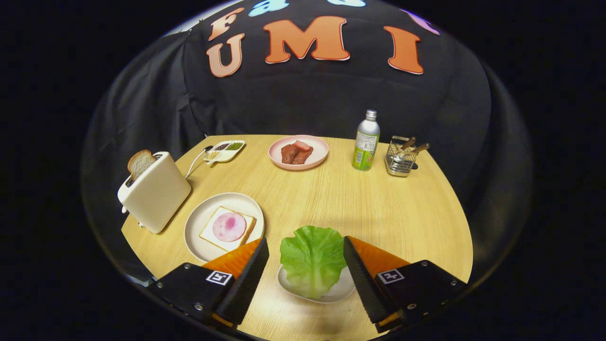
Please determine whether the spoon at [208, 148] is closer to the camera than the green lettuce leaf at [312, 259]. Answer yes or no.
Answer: No
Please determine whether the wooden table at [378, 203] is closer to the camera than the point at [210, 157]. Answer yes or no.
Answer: Yes
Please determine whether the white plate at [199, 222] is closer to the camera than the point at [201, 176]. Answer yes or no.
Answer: Yes
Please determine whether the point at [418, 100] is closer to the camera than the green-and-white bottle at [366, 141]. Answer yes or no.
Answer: No
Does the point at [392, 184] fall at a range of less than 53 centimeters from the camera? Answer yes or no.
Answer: Yes
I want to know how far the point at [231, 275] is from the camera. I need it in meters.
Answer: About 0.066 meters
